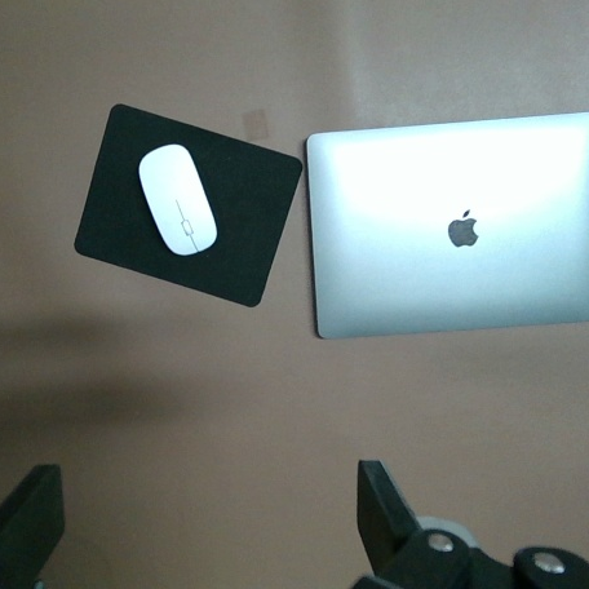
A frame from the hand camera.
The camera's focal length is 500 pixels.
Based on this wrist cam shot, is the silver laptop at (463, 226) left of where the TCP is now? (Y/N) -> N
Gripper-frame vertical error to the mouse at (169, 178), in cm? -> Up: 13.7 centimeters
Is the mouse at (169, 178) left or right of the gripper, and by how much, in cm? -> Left: 6.4 centimeters
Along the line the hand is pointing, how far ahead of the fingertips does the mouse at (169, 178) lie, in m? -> 0.347 meters
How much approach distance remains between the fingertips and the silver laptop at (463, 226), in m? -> 0.352 meters
